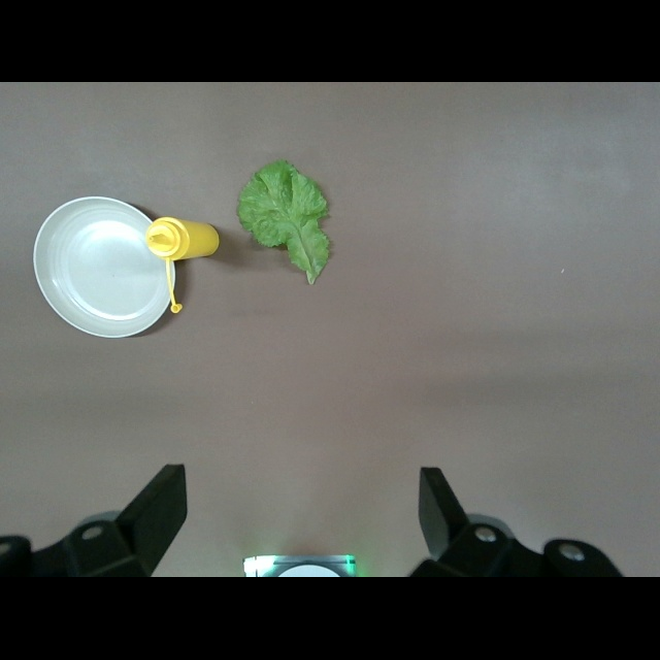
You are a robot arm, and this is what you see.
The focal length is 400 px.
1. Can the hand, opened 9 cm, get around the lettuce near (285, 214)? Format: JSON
{"estimate": false}
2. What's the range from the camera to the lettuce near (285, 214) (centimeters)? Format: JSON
{"estimate_cm": 56.3}
